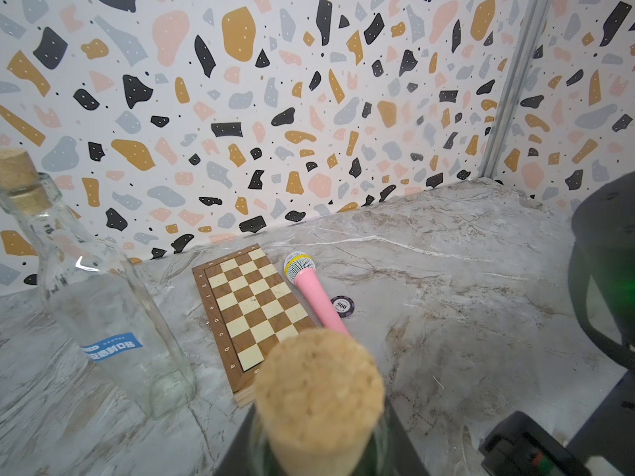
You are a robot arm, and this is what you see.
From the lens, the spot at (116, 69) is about 40.7 centimetres away.
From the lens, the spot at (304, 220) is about 64.5 centimetres away.
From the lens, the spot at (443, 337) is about 35.8 centimetres away.
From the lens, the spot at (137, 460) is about 27.2 centimetres away.
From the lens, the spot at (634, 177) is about 10.8 centimetres away.
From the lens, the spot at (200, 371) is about 34.5 centimetres away.
